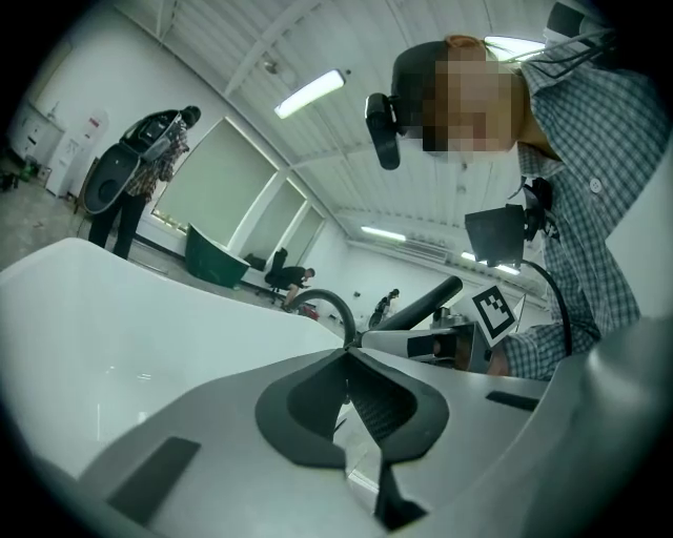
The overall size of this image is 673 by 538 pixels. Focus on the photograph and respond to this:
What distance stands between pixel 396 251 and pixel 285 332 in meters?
4.083

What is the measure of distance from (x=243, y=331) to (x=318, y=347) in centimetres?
63.8

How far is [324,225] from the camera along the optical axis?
15.538 ft

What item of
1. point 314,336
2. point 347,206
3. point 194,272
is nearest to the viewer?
point 314,336

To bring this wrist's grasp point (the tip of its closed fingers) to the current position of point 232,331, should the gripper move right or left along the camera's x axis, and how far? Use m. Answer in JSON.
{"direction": "left", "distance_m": 0.625}

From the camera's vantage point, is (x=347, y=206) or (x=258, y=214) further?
(x=347, y=206)

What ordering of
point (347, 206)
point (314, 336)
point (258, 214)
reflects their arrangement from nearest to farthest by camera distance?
point (314, 336), point (258, 214), point (347, 206)

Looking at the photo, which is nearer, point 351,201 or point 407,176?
point 407,176

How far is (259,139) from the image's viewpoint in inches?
107.31

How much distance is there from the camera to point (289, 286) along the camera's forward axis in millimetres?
3524

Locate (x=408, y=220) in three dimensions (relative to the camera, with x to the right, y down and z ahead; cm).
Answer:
(156.9, -111.1, 347.2)

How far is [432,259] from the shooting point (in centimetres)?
378.6

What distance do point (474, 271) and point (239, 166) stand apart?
6.194 meters

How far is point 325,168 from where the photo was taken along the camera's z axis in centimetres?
324.4

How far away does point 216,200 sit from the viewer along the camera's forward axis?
8.723 ft

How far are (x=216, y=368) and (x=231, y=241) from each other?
3316mm

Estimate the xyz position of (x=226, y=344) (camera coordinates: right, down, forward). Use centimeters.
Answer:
(-64.6, 43.3, 72.1)

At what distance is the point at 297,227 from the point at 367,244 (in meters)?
2.289

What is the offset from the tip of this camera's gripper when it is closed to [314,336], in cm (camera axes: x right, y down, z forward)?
(-23.7, 54.4, 116.8)

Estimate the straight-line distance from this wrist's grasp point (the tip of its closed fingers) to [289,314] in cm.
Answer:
112.4

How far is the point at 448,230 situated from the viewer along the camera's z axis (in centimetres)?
292.7

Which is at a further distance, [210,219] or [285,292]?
[285,292]

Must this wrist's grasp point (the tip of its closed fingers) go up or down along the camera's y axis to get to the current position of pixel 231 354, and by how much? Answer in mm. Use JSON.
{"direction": "down", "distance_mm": 458}

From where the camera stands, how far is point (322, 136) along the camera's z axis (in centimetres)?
240.2

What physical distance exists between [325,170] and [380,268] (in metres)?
3.148

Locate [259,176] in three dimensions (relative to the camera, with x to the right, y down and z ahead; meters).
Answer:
(-1.928, -2.140, 3.148)

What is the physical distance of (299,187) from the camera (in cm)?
386.1
